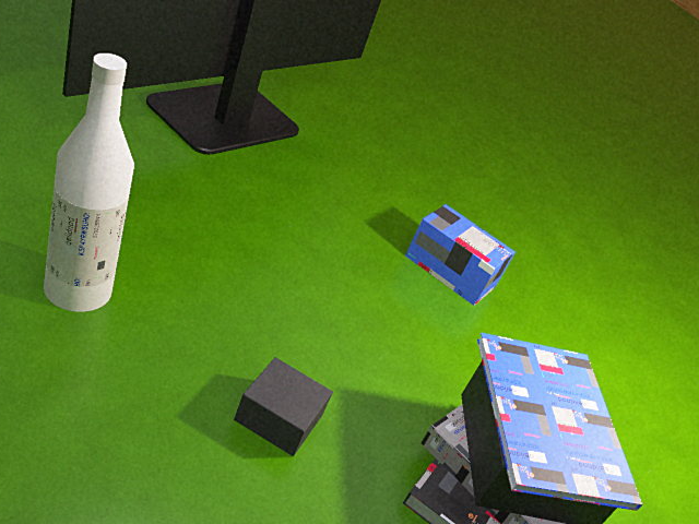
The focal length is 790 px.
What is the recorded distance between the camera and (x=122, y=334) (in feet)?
2.96

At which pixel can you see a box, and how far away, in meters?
(459, 253), 1.130 meters

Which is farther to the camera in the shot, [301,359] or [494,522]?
[301,359]

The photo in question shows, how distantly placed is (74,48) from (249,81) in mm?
305

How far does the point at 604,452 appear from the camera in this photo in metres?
0.81

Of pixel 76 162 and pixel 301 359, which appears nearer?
pixel 76 162

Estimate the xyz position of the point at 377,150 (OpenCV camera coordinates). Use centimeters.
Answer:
(5.0, -20.0, 140.7)

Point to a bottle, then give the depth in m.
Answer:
(90, 198), 0.806 m

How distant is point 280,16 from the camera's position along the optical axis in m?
1.26

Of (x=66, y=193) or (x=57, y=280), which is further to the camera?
(x=57, y=280)

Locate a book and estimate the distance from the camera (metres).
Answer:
[555, 425], 0.814 metres

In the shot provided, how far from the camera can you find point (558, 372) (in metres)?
0.88

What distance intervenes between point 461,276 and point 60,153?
58.4 centimetres

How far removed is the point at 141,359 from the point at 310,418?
0.20 meters

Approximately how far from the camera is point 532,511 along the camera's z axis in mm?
809

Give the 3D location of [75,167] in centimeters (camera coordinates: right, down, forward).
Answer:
(-27.3, -9.4, 78.9)

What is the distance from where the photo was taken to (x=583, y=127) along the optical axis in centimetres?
178.6

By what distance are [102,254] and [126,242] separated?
0.16 meters

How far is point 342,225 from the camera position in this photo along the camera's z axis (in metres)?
1.20

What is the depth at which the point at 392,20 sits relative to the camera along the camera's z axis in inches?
75.34
